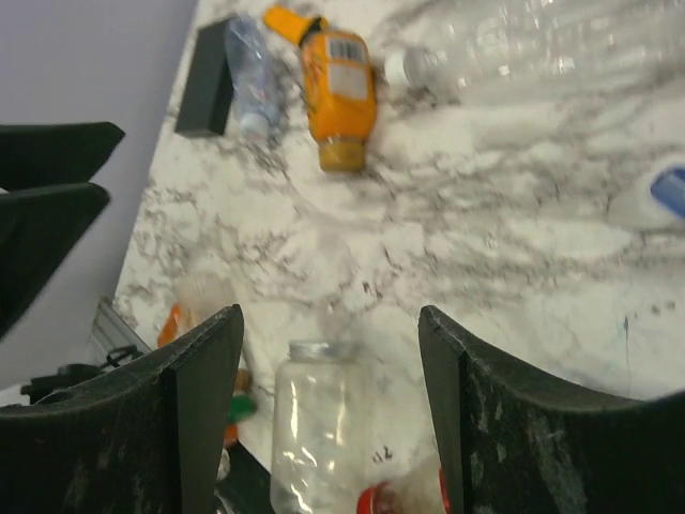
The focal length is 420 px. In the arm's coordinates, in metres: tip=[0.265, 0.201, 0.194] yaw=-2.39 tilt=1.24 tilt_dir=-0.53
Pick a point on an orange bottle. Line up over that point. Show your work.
Orange bottle: pixel (336, 63)
Where the gripper would land: (512, 340)
Offset right in the picture ≈ -0.098 m
Offset up in the picture ≈ 0.234 m
Picture right, in the arm's axes = (cos(yaw), sin(yaw)) = (cos(-2.39), sin(-2.39)) = (-0.731, -0.683)
Picture up, in the arm's axes = (-sin(yaw), cos(yaw)) = (0.683, -0.731)
Move = offset right · picture right + offset up · picture up = -0.098 · (-0.731, -0.683) + 0.234 · (0.683, -0.731) = (0.231, -0.104) m
Target = tip + move = (0.265, 0.201) + (0.231, -0.104) = (0.496, 0.097) m
Length of the move = √(0.231² + (-0.104)²) = 0.253 m
Lined up already (within 0.02 m)? 0.253 ≥ 0.02, so no
